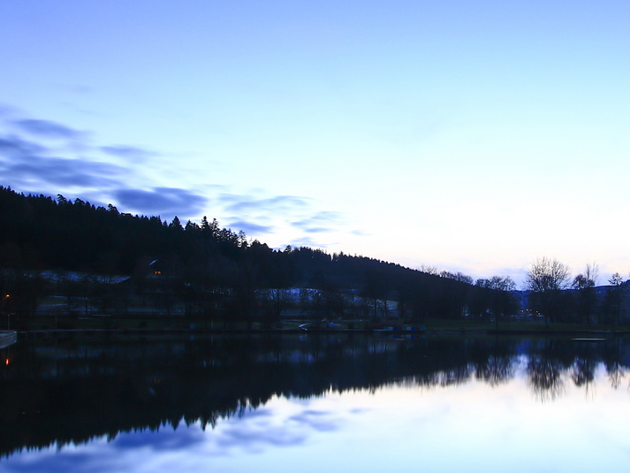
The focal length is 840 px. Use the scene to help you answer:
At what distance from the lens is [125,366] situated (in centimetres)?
3534

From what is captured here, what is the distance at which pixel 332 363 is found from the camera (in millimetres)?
41226

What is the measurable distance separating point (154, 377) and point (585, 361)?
24.6 m

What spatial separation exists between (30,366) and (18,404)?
43.7 feet

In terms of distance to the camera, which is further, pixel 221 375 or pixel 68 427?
pixel 221 375

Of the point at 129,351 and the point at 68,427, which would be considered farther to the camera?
the point at 129,351

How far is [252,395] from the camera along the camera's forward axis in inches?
997

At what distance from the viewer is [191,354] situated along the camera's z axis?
44697mm

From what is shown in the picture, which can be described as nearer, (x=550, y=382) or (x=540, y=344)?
(x=550, y=382)

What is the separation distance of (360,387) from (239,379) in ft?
14.4

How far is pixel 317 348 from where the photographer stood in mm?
55985

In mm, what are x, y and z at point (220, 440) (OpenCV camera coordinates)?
(-1778, 3922, 17098)

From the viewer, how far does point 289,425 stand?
63.4 ft

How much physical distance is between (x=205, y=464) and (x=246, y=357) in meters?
29.4

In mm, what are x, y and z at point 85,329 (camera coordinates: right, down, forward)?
(-19239, 7651, 74924)

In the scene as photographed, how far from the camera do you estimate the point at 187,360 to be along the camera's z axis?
40196mm

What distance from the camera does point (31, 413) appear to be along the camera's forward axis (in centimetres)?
2008

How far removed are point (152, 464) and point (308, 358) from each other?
1204 inches

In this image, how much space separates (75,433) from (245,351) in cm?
3272

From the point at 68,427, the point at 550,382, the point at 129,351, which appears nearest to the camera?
the point at 68,427

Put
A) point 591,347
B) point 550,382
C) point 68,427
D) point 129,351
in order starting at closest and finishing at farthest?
point 68,427 < point 550,382 < point 129,351 < point 591,347

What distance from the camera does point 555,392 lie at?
2717cm

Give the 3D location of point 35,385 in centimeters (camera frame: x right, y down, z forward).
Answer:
(-818, 434, 2651)
